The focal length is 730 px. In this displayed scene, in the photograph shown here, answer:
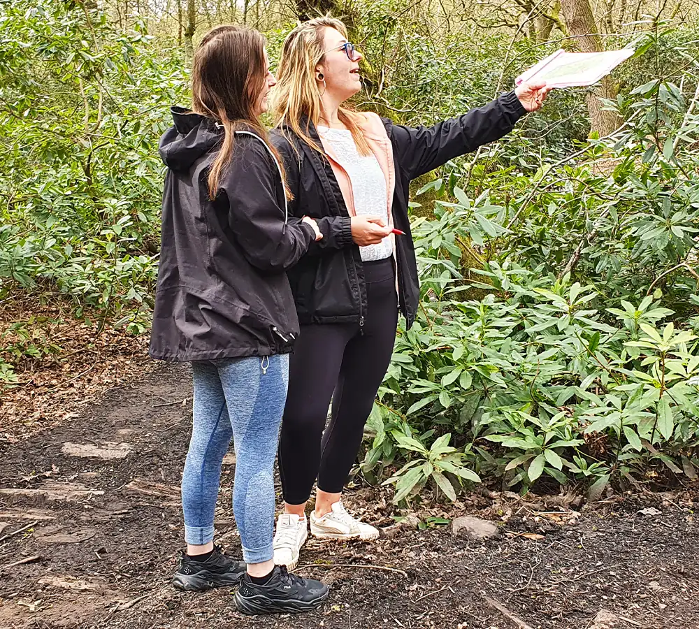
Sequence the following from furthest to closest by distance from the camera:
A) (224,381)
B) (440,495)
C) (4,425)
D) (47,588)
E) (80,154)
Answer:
(80,154) > (4,425) > (440,495) > (47,588) > (224,381)

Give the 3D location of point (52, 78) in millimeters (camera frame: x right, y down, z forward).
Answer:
(-2858, -2267, 7027)

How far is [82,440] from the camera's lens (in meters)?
4.54

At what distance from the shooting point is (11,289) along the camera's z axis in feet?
21.4

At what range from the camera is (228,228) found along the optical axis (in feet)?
6.75

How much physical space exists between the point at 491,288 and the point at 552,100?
7.62 meters

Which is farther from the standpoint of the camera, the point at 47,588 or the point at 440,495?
the point at 440,495

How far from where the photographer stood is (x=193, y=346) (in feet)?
6.71

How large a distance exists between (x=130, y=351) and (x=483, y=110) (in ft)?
15.2

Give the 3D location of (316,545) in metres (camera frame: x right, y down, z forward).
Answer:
(-0.13, 0.89, 2.83)

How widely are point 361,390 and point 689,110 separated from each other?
2558 mm

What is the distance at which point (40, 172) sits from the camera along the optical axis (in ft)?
18.8

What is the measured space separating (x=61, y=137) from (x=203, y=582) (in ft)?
14.0

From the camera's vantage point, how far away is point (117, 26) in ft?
29.6

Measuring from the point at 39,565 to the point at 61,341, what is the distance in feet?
12.8

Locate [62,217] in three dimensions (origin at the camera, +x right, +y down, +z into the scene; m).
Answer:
(-2.18, -0.73, 5.55)

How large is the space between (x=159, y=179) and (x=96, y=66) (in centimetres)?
93

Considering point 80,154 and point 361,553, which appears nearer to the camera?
point 361,553

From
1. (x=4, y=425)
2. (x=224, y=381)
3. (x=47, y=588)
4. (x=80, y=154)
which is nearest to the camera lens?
(x=224, y=381)

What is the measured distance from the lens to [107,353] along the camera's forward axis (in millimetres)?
6359

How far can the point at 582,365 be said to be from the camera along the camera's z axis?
3230mm

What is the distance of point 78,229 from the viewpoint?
5582 millimetres

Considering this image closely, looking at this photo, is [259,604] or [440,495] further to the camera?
[440,495]
